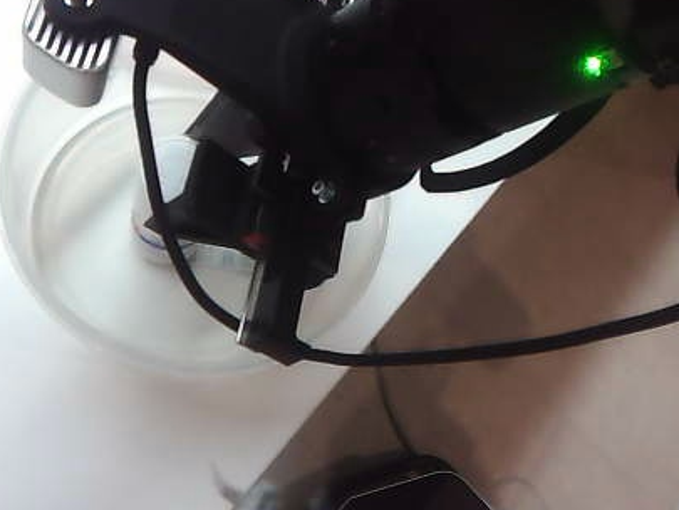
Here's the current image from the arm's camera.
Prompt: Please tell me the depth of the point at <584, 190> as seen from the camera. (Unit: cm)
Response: 140.3 centimetres

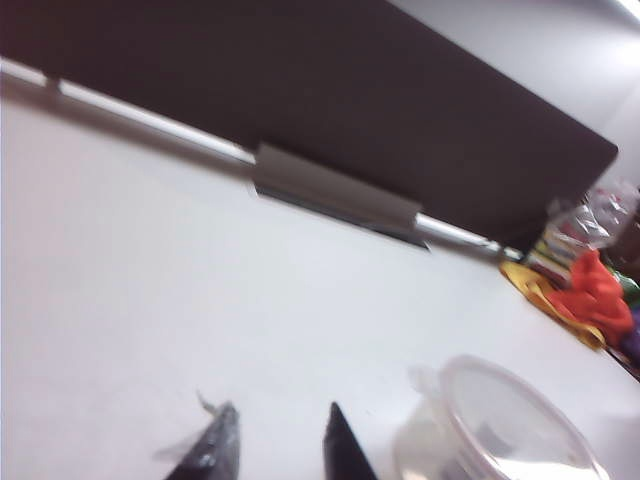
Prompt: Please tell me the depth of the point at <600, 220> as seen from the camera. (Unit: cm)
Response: 103.6 centimetres

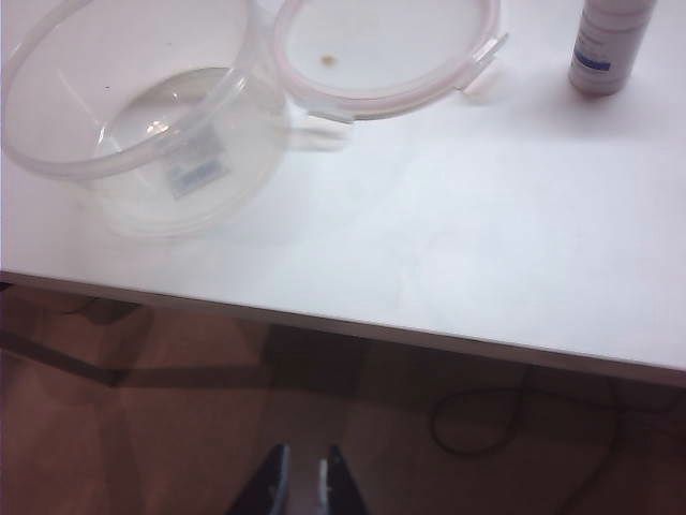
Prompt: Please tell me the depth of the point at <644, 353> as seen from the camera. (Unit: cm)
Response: 20.8 centimetres

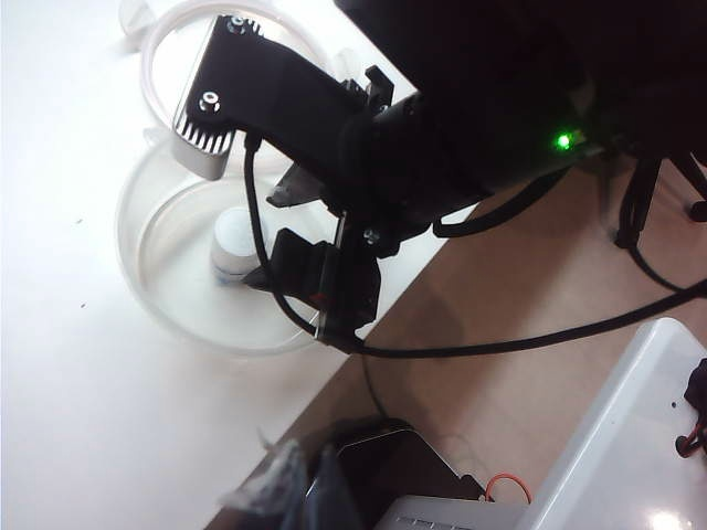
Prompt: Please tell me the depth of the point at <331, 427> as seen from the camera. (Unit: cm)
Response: 113.3 centimetres

